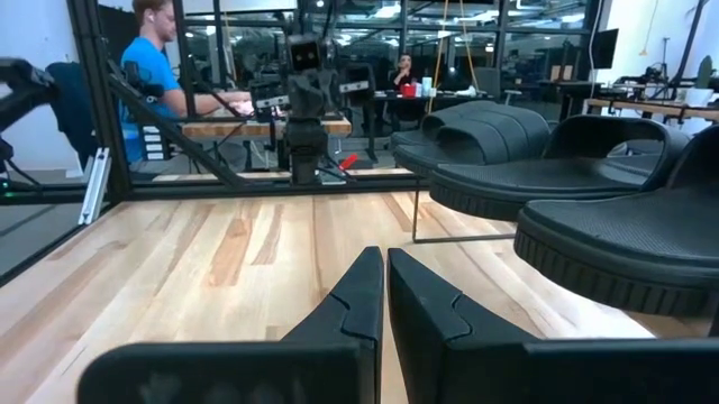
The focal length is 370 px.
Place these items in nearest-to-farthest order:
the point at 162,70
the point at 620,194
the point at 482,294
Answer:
1. the point at 620,194
2. the point at 482,294
3. the point at 162,70

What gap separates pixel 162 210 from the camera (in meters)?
0.667

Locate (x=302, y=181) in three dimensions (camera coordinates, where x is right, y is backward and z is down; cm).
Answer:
(-11.4, -76.4, -3.9)

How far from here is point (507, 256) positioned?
20.21 inches

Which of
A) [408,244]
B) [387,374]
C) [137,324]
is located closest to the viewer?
[387,374]

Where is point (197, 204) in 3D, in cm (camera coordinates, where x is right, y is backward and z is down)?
(-30.7, -69.9, 0.9)

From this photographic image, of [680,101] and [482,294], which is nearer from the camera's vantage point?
[482,294]

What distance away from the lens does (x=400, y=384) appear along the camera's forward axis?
1.001 ft

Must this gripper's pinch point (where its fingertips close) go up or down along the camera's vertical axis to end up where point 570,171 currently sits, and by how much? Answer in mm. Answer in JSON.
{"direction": "up", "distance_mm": 41}

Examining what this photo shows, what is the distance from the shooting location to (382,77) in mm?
4709

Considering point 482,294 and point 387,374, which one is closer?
point 387,374

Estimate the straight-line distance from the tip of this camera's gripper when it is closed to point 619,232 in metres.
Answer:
0.110

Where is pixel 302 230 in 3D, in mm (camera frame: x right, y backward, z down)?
(-88, -591, 49)

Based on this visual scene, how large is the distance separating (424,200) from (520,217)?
0.554 m

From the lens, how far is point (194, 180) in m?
0.785

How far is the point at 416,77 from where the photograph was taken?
4698 millimetres

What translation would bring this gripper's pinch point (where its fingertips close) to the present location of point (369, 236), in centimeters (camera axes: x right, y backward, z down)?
(0.7, -46.6, 3.8)

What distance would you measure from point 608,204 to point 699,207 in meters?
0.051

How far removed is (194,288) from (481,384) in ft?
1.458

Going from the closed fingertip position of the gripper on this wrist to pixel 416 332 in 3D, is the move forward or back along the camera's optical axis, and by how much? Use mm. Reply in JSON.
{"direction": "back", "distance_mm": 31}

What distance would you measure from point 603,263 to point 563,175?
0.139 meters

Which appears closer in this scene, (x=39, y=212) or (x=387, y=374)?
(x=387, y=374)

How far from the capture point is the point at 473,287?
0.440 m

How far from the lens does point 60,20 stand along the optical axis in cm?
309.0

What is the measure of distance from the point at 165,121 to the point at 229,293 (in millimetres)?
425

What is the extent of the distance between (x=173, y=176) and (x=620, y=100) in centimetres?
382.0

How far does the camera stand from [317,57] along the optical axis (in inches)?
21.75
